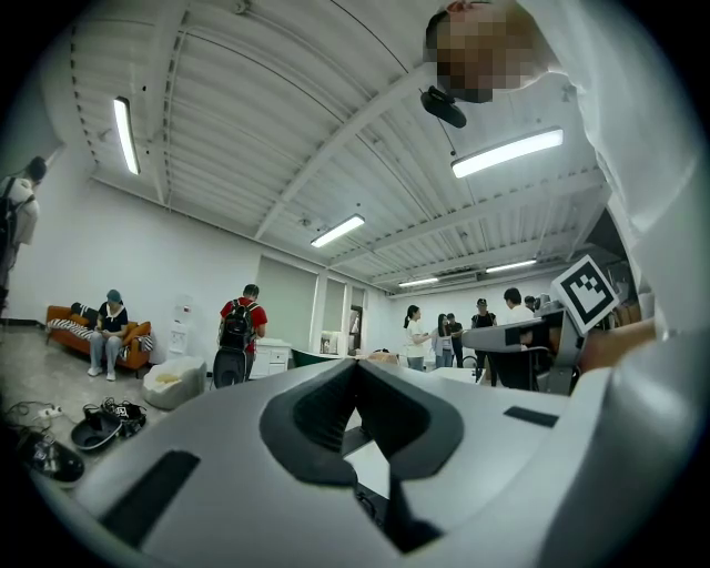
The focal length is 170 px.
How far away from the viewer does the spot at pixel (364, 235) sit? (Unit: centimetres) roughly 311 centimetres
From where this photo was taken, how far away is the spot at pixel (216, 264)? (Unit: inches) roughly 101 inches
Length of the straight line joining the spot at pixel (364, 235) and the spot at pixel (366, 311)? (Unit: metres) roughly 2.70 metres
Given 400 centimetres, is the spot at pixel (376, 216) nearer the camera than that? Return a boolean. true
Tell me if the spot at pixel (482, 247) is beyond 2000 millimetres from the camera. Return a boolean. true
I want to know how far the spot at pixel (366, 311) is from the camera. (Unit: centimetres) roughly 512 centimetres
